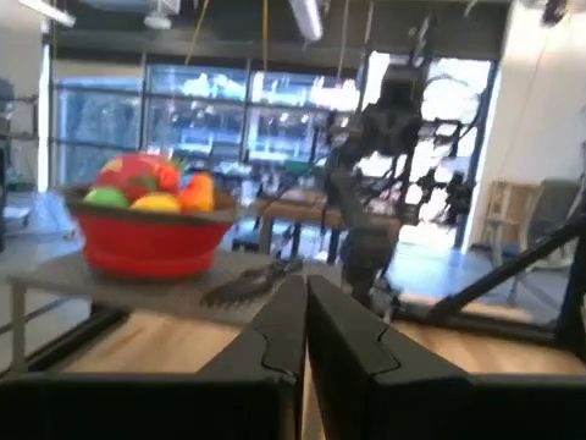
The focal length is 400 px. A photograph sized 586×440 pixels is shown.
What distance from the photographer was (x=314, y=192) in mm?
2455

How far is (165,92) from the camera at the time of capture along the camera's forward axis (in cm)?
453.2

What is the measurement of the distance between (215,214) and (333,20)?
4492mm

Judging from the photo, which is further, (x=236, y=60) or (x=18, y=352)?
(x=236, y=60)

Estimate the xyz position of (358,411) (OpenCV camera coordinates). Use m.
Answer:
(0.010, 0.031, 0.064)

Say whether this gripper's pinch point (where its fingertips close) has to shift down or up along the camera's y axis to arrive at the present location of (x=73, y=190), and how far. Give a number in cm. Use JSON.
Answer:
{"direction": "up", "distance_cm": 5.3}

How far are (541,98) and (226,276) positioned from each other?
4.391m

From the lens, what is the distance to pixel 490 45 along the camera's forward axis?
13.410 ft

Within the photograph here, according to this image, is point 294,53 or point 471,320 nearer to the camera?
point 471,320

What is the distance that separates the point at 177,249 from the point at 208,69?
14.799 feet

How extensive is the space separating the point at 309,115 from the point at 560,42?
2.438 m

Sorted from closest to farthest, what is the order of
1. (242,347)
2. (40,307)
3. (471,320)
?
(242,347) → (471,320) → (40,307)

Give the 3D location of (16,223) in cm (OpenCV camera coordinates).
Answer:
(-268.5, 2.9, 368.3)

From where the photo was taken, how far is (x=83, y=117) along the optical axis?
184.81 inches

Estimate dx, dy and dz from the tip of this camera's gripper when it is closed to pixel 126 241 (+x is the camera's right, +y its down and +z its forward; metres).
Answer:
(-0.160, 0.000, 0.249)

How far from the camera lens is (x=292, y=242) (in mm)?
3027

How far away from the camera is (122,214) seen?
34.1 centimetres

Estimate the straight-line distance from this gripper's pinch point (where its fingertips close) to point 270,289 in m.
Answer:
0.309

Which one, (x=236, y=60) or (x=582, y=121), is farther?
(x=236, y=60)

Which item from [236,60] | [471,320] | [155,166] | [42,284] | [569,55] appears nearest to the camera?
[42,284]

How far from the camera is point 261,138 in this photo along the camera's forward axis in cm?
448.9

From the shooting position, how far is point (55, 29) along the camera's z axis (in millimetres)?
4623

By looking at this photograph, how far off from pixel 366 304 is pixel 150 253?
46.8 cm

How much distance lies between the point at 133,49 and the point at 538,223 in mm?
4445

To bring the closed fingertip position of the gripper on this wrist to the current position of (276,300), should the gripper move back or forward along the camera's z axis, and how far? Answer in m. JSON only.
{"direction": "back", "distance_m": 0.023}

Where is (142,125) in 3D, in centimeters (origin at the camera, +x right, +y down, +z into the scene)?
(-179.1, -112.1, 460.3)

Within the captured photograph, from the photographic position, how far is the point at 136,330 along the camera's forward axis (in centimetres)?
56.2
